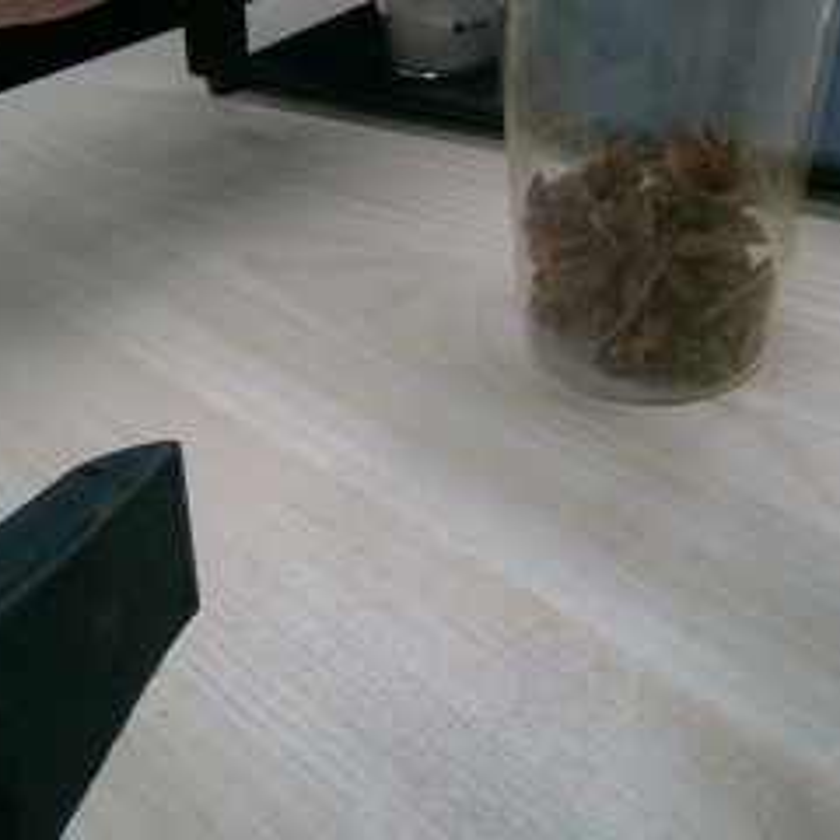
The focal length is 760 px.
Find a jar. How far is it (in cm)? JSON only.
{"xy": [659, 89], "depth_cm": 14.0}
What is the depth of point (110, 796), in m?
0.13
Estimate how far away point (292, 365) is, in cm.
20.7
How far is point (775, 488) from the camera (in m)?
0.16
